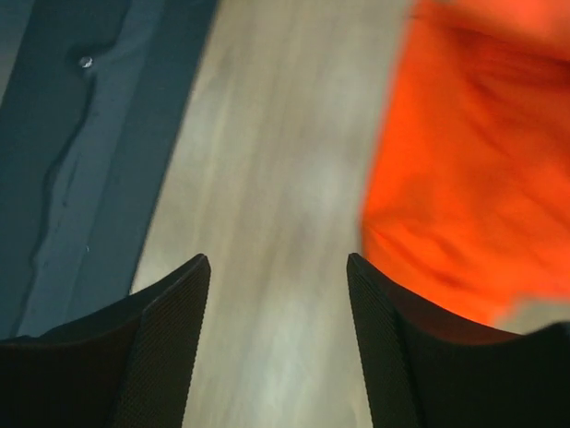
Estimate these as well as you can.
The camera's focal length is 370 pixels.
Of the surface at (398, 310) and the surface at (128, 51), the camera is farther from the surface at (128, 51).
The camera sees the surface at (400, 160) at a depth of 0.29m.
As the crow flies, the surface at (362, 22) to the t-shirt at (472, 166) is 0.15m.
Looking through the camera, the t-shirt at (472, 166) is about 0.30m away.
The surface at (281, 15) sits 0.28m from the camera.
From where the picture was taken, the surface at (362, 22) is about 0.29m away.
